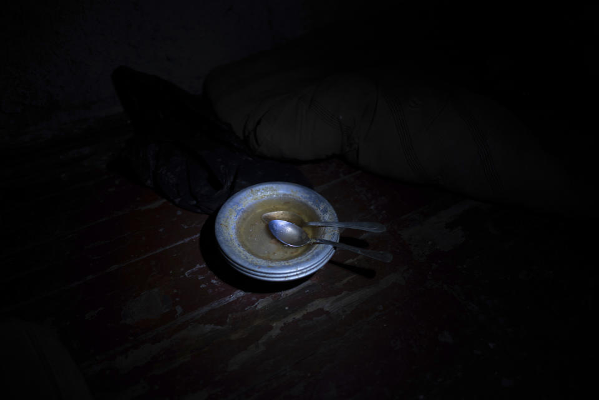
i need the depth for the spoon handle located at column 359, row 250
(Unit: cm) Return JSON.
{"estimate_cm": 51.2}
Before I go further, how long is the spoon handle located at column 359, row 250? (Unit: cm) Return JSON.
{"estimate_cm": 11.8}
How long would the metal spoon located at column 303, row 239 be if I held it up to a ruler? (Unit: cm) Return JSON.
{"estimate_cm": 19.5}
